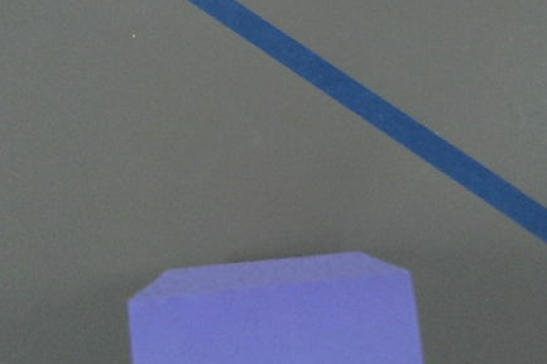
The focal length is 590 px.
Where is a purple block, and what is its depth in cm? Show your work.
Position in the image: (307, 329)
Edge pixels: (130, 327), (418, 327)
Apparent span = 418 - 130 = 288 px
Real span ≈ 6.7 cm
Distance = focal length × real span / apparent span = 590 × 6.7 / 288 = 13.7 cm
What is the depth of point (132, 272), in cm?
20.2
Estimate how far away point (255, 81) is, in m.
0.211
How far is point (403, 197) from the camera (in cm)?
20.2
